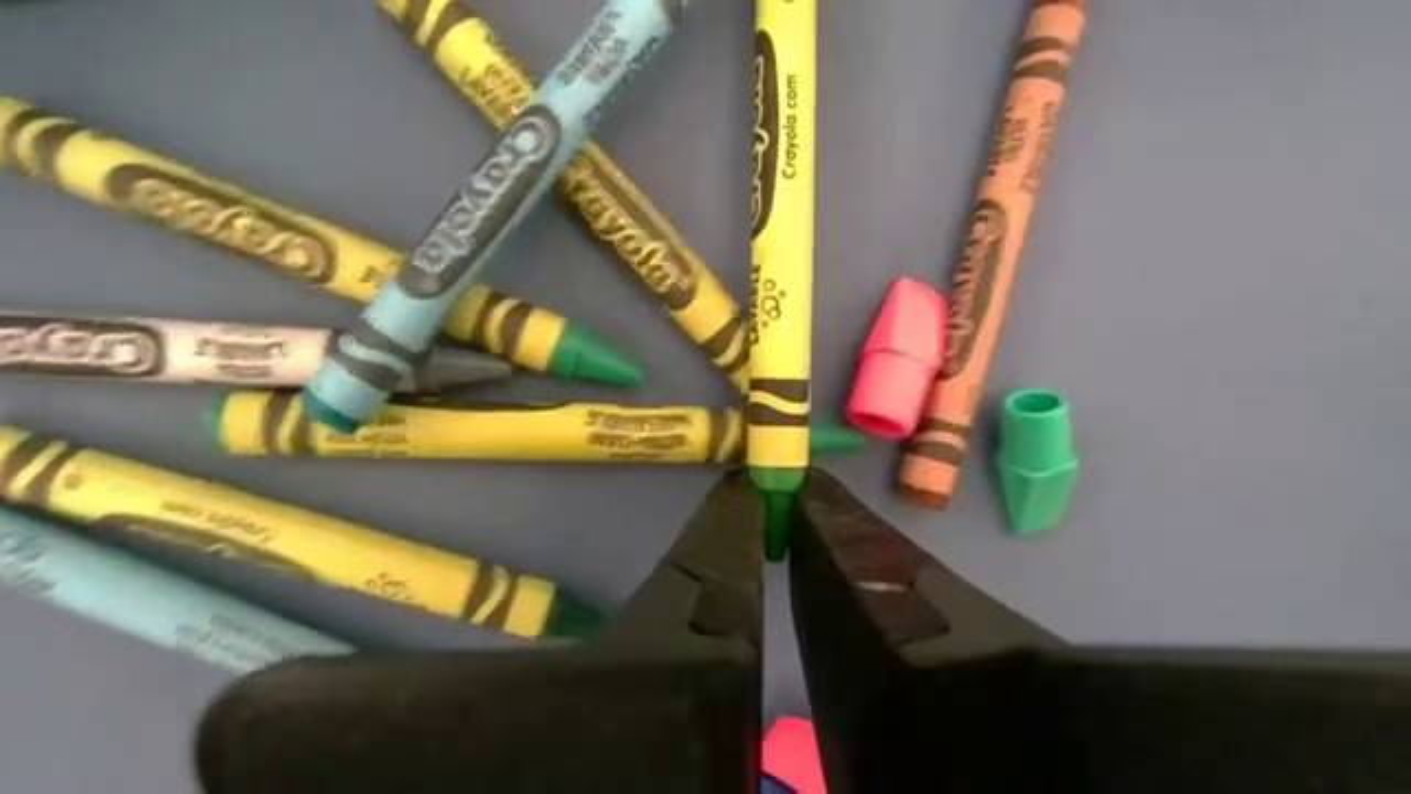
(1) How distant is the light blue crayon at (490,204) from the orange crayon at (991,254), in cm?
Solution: It comes to 7.4 centimeters.
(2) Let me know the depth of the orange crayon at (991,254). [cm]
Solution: 11.0 centimeters, roughly.
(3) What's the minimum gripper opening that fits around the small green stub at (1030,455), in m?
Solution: 0.012 meters, roughly.
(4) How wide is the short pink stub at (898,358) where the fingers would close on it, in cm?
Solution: It's about 1.2 centimeters across.
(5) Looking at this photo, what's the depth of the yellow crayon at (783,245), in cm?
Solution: 9.6 centimeters from the camera.
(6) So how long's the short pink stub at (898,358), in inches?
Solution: It's about 1.0 inches long.
